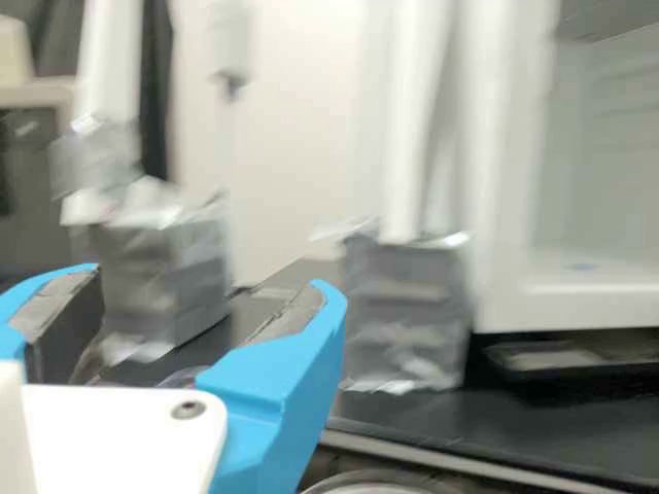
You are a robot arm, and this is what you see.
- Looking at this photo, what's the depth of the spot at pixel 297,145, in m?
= 1.129
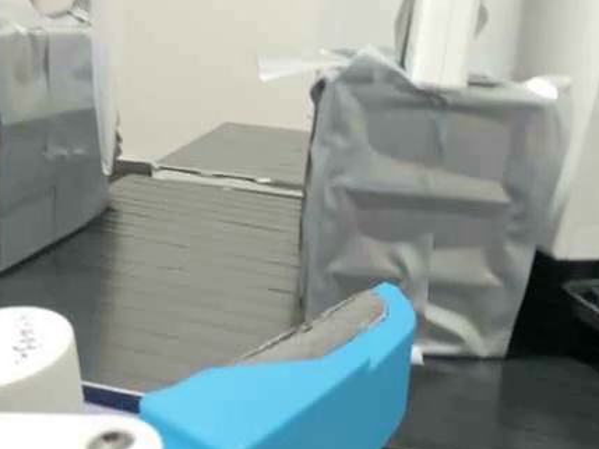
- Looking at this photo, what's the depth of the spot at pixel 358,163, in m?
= 0.227
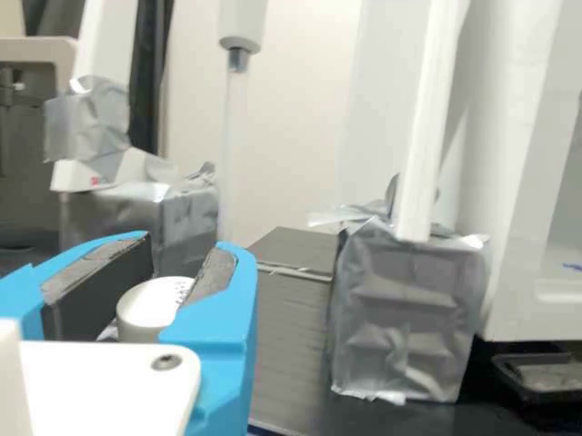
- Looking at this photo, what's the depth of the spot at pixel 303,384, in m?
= 0.277
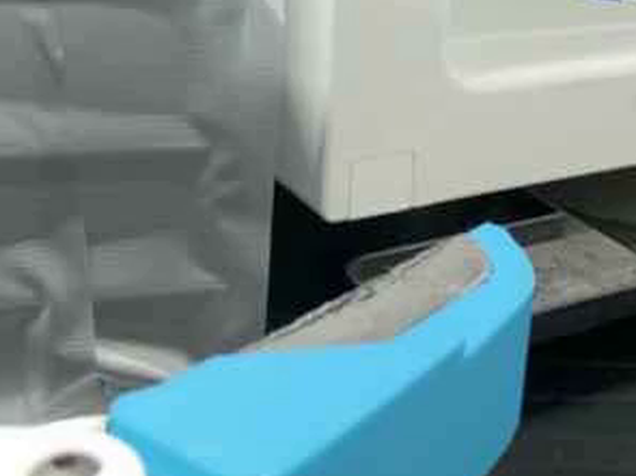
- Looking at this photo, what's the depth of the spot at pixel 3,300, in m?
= 0.212
